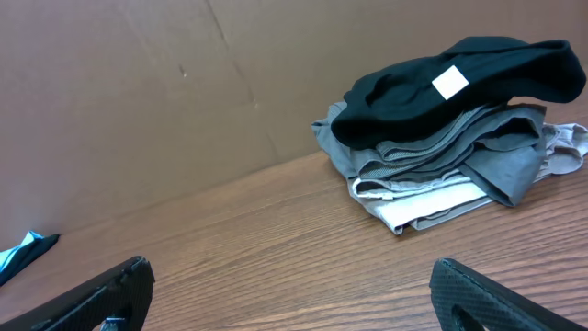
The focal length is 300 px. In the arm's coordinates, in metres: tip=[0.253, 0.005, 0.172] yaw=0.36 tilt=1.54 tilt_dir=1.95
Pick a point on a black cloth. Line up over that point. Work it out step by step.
Black cloth: pixel (399, 110)
Where the gripper would land: below the picture
Error right in the picture ~ 0.101 m
Error up in the picture ~ 0.245 m
Picture right, in the arm's axes = (cos(yaw), sin(yaw)) = (cos(0.36), sin(0.36)) = (0.936, 0.352)
Picture up, in the arm's axes = (-sin(yaw), cos(yaw)) = (-0.352, 0.936)
Move = error right * picture right + error up * picture up = 0.101 * (0.936, 0.352) + 0.245 * (-0.352, 0.936) = (0.008, 0.265) m
Target = tip + move = (0.253, 0.005) + (0.008, 0.265) = (0.261, 0.270) m
Length of the move = sqrt(0.008**2 + 0.265**2) = 0.265 m
Already lined up (within 0.02 m)? 0.265 >= 0.02, so no
